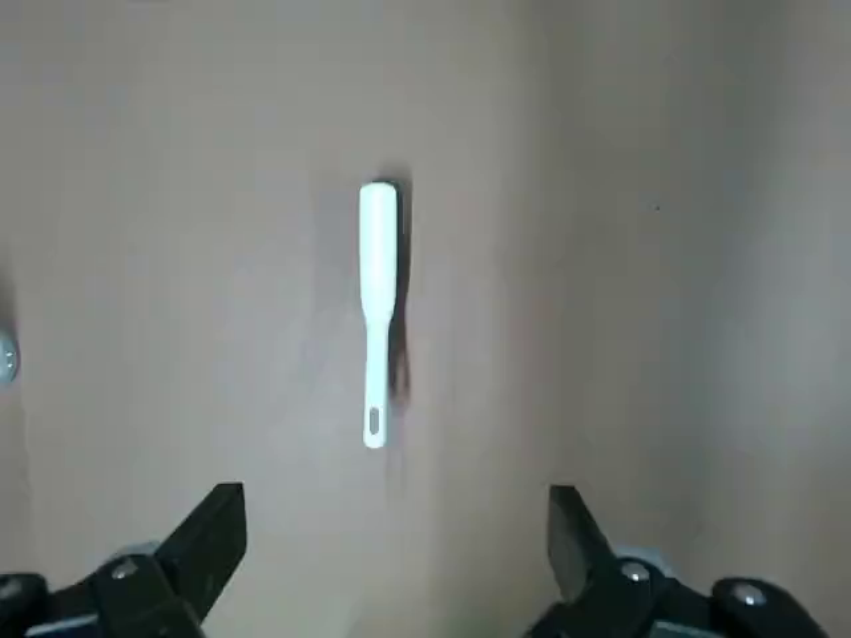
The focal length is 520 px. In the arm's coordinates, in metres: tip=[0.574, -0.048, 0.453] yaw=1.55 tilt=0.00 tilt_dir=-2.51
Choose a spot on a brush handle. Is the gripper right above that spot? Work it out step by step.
Brush handle: pixel (376, 335)
Where the gripper would land: (428, 322)
Gap right in the picture: about -0.054 m
Gap up in the picture: about -0.008 m
Picture right, in the arm's axes = (cos(yaw), sin(yaw)) = (cos(1.55), sin(1.55)) = (0.021, 1.000)
Picture up, in the arm's axes = (-sin(yaw), cos(yaw)) = (-1.000, 0.021)
Move = gap right * picture right + gap up * picture up = -0.054 * (0.021, 1.000) + (-0.008) * (-1.000, 0.021) = (0.007, -0.054) m
Goal = tip + move = (0.574, -0.048) + (0.007, -0.054) = (0.581, -0.102) m
Length of the move = sqrt(0.007^2 + (-0.054)^2) = 0.054 m
Lined up (within 0.02 m)? 0.054 >= 0.02, so no
